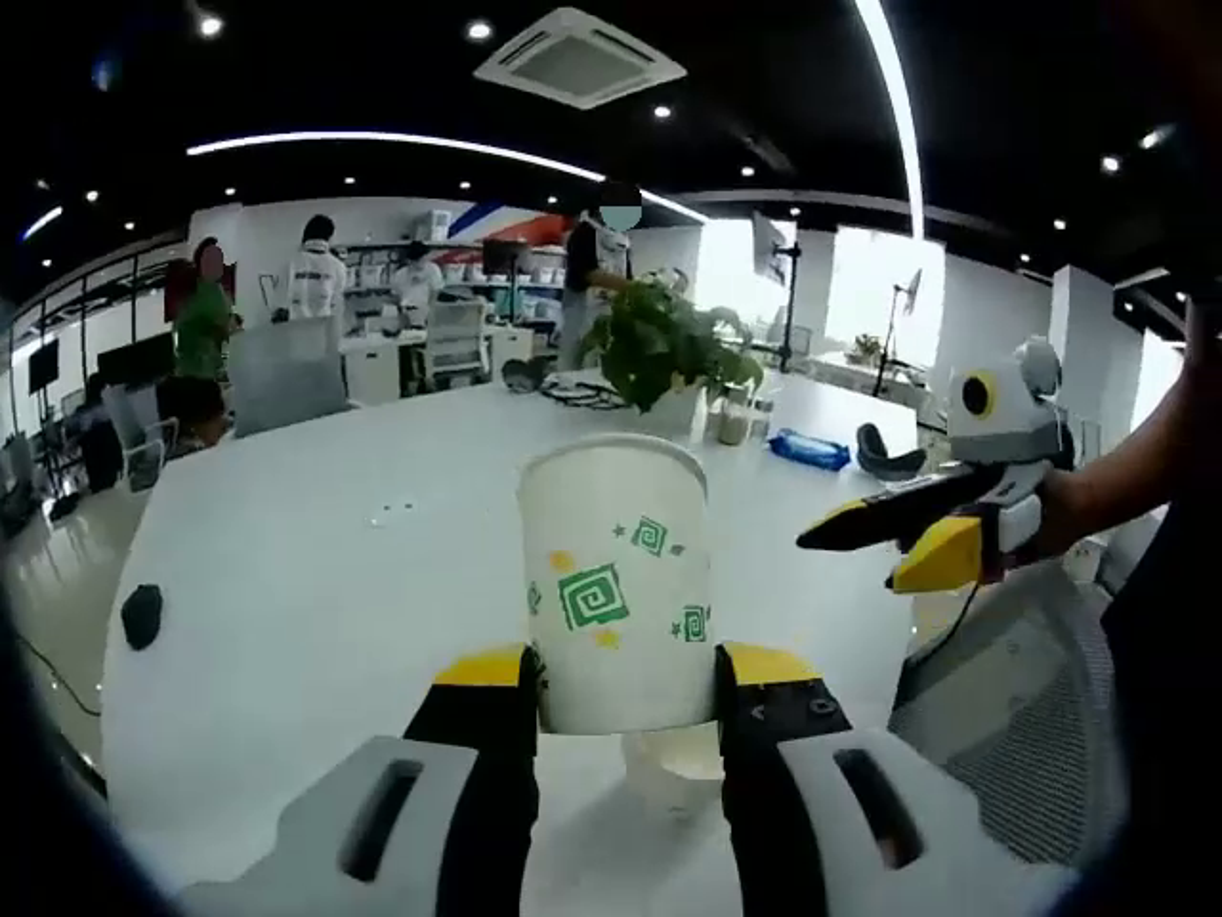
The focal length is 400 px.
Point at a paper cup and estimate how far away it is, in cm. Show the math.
Position in the image: (613, 505)
Edge pixels: (526, 587), (707, 579)
Size in pixels = √((707 - 526)² + (587 - 579)²) = 181 px
Actual size ≈ 5.0 cm
Distance from the camera = focal length × actual size / size in pixels = 400 × 5.0 / 181 = 11.0 cm
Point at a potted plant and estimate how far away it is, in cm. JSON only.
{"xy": [659, 348], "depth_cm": 74.8}
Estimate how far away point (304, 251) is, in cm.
146.7
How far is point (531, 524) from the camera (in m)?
0.114
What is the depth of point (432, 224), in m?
4.366
